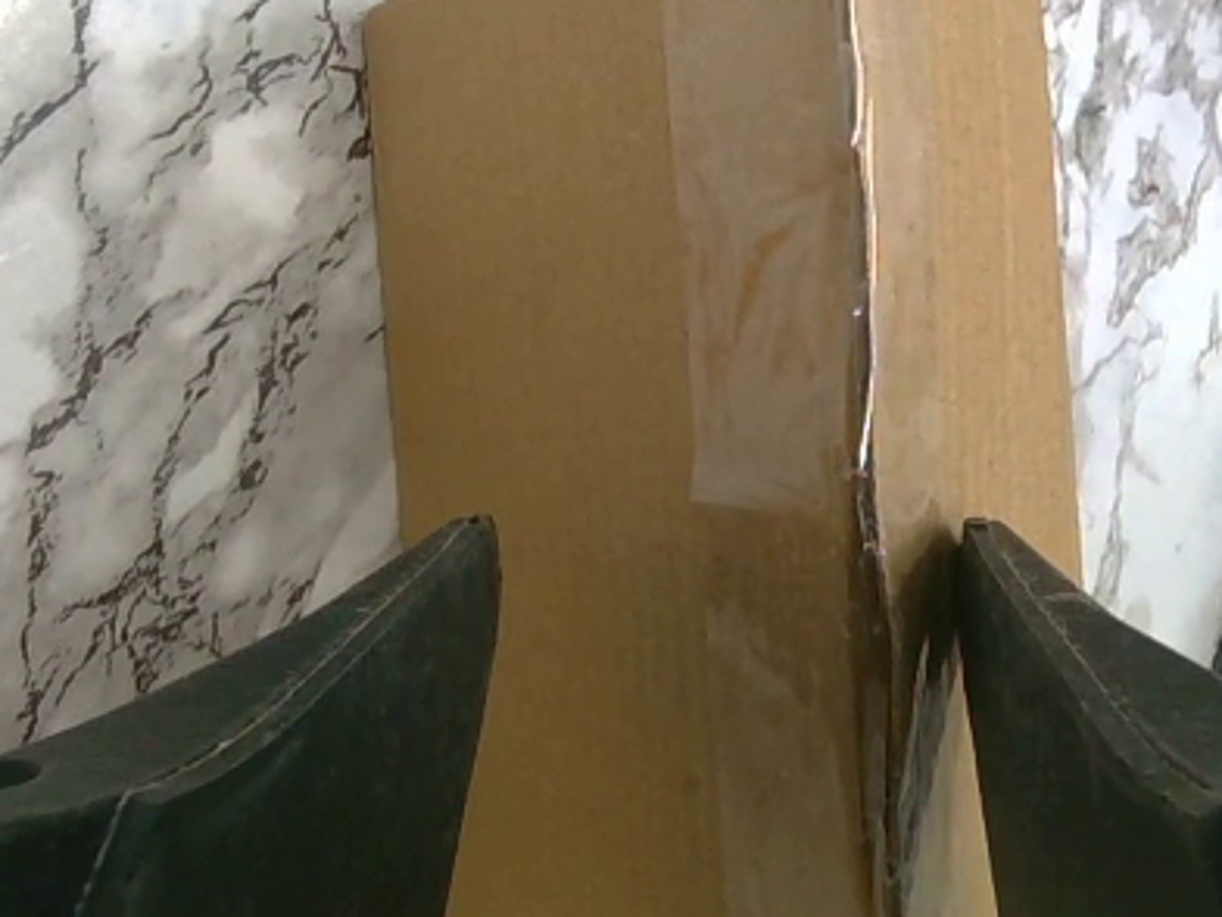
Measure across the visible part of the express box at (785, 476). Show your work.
Real span ≈ 10.3 cm
Opposite edges: (400, 505), (1075, 455)
Apparent span = √((1075 - 400)² + (505 - 455)²) = 677 px
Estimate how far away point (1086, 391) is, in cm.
35.3
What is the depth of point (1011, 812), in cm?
11.2
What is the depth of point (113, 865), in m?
0.063
